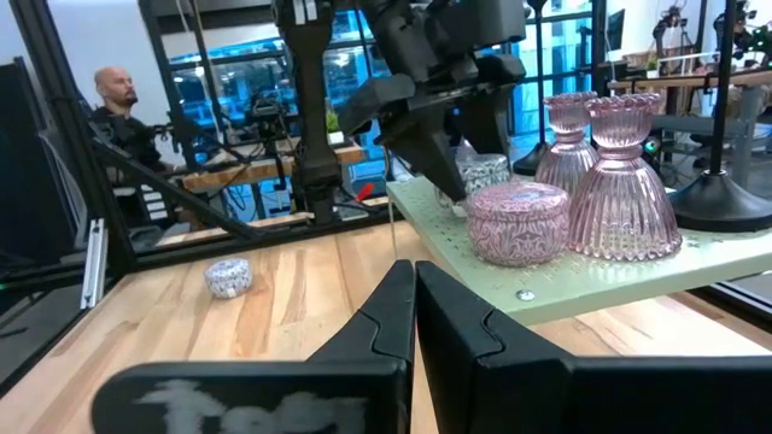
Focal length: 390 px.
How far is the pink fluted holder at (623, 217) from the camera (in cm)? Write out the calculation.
Physical span ≈ 9.6 cm
Edge pixels: (610, 98), (627, 260)
Span in pixels = √((627 − 610)² + (260 − 98)²) = 163 px
Distance from the camera = focal length × physical span / span in pixels = 390 × 9.6 / 163 = 23.0 cm
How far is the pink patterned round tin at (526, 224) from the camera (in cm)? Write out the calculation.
Physical span ≈ 6.0 cm
Edge pixels: (468, 224), (568, 224)
Span in pixels = 568 − 468 = 100 px
Distance from the camera = focal length × physical span / span in pixels = 390 × 6.0 / 100 = 23.4 cm
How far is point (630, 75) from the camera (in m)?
3.494
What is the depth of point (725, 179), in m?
0.261
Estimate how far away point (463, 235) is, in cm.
30.0
